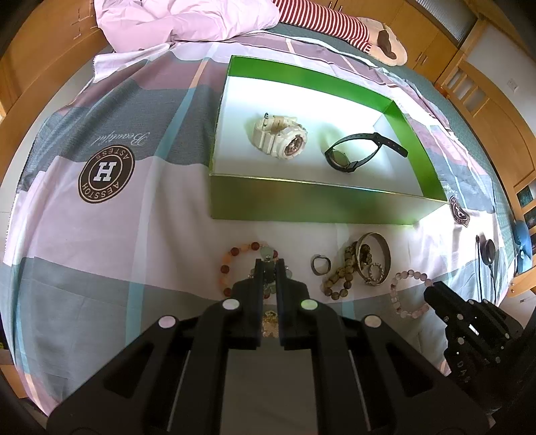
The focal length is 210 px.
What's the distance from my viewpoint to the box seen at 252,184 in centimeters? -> roughly 14.0 centimetres
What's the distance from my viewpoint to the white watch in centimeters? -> roughly 20.5 centimetres
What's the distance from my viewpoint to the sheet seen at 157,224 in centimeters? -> roughly 17.4 centimetres
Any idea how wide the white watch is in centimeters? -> roughly 6.0 centimetres
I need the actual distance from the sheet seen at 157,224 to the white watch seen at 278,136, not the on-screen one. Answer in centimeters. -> roughly 14.9 centimetres
